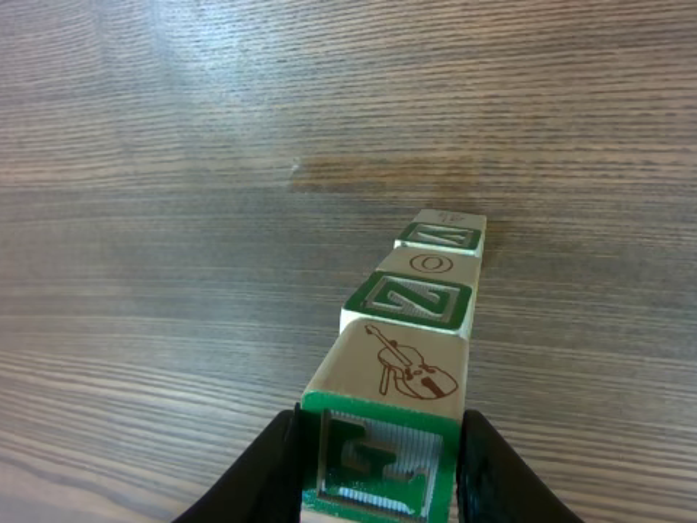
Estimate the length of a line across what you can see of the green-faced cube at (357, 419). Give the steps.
True size ≈ 2.9 cm
Opposite edges: (302, 412), (458, 432)
Apparent size = sqrt((458 - 302)^2 + (432 - 412)^2) = 157 px
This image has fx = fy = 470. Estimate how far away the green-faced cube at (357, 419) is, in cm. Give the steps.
Depth = focal length * true size / apparent size = 470 * 2.9 / 157 = 8.7 cm
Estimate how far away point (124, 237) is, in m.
0.284
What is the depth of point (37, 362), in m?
0.342
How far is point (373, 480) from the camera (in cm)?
8.7
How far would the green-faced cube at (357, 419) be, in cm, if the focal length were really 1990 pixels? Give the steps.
Depth = focal length * true size / apparent size = 1990 * 2.9 / 157 = 36.8 cm
